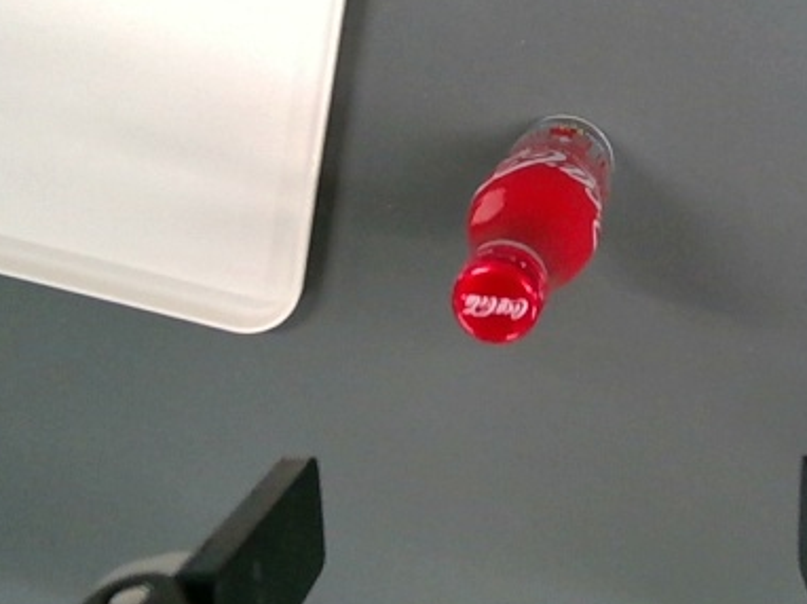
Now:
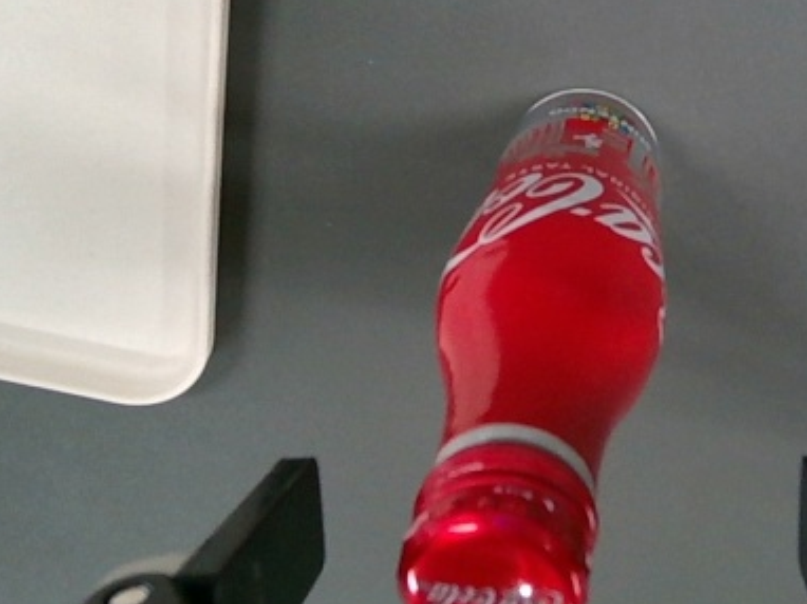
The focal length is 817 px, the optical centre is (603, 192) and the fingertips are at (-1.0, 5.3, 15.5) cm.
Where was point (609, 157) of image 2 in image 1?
[575, 148]
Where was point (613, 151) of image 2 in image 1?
[578, 146]
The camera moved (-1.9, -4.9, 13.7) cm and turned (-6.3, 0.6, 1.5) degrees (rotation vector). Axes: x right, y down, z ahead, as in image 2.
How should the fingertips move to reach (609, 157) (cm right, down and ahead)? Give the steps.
Same point in image 1: (575, 148)
Lens distortion: small
Corrected for the turn = (575, 148) rotated by (6.3, -0.6, -1.5) degrees = (564, 58)
Disparity in y = 58 − 157 = -99 px
Pixels from centre = 58 − 192 = -134 px
Depth = (focal length × move down − pixels from centre × move ahead) ÷ disparity = (817 × (-4.9) − (-134) × 13.7) ÷ (-99) = (-4003.3 − (-1835.8)) ÷ (-99) = -2167.5 ÷ (-99) = 21.9 cm
Right of the camera = (x − centre x) × depth ÷ focal length = (609 − 603) × 21.9 ÷ 817 = 0.2 cm
Down from the camera = (y − centre y) × depth ÷ focal length = (157 − 192) × 21.9 ÷ 817 = -0.9 cm
Offset = (right, down, depth) − fingertips = (0.2, -0.9, 21.9) − (-1.0, 5.3, 15.5) = (1.2, -6.2, 6.4) cm
Between the fingers? no
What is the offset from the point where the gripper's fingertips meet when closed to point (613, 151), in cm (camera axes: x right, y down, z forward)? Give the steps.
Same point in image 1: (578, 146)
Lens distortion: small
Corrected for the turn = (578, 146) rotated by (6.3, -0.6, -1.5) degrees = (567, 56)
Disparity in y = 56 − 151 = -95 px
Pixels from centre = 56 − 192 = -136 px
Depth = (focal length × move down − pixels from centre × move ahead) ÷ disparity = (817 × (-4.9) − (-136) × 13.7) ÷ (-95) = (-4003.3 − (-1863.2)) ÷ (-95) = -2140.1 ÷ (-95) = 22.5 cm
Right of the camera = (x − centre x) × depth ÷ focal length = (613 − 603) × 22.5 ÷ 817 = 0.3 cm
Down from the camera = (y − centre y) × depth ÷ focal length = (151 − 192) × 22.5 ÷ 817 = -1.1 cm
Offset = (right, down, depth) − fingertips = (0.3, -1.1, 22.5) − (-1.0, 5.3, 15.5) = (1.3, -6.4, 7.0) cm
Between the fingers? no
